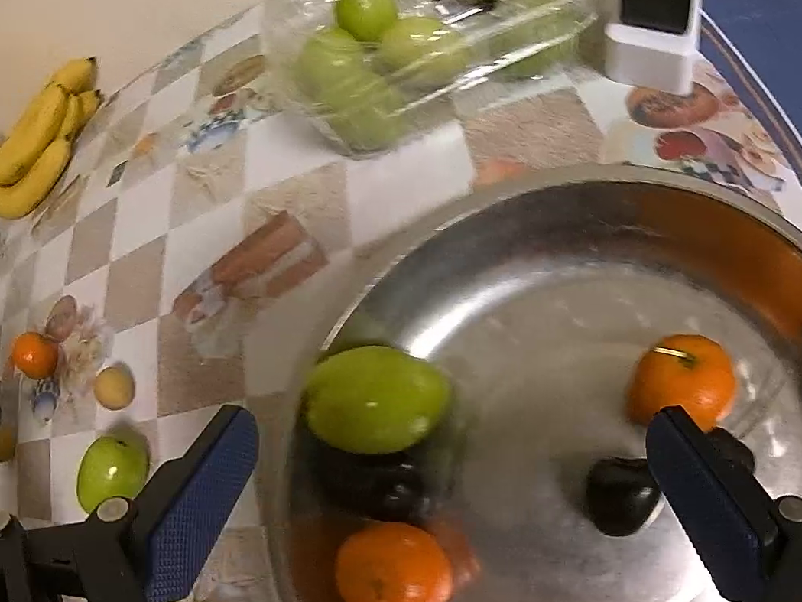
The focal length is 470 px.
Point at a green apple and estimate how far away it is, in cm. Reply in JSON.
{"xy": [372, 398], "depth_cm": 14.5}
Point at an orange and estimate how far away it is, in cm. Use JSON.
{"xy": [394, 574], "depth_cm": 12.7}
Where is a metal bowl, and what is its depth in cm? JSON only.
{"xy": [537, 287], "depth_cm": 18.7}
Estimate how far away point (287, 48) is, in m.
0.246
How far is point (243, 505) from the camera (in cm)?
18.2
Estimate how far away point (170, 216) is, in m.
0.272
